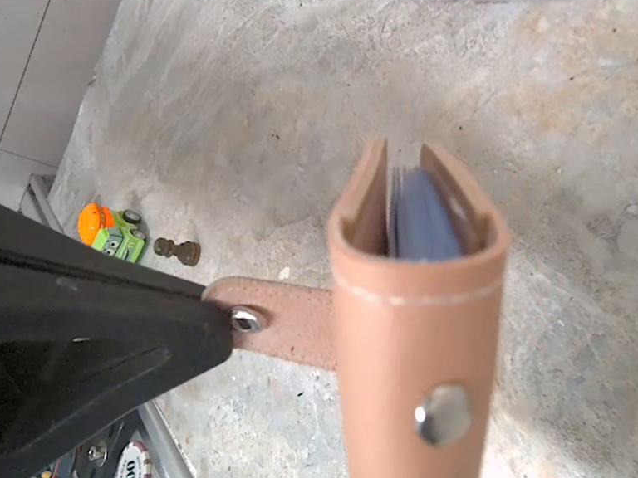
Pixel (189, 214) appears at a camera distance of 0.42 meters.
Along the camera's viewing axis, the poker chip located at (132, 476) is 0.39 meters out.
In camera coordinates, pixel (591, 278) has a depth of 0.19 meters.
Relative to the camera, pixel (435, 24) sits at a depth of 0.27 meters.
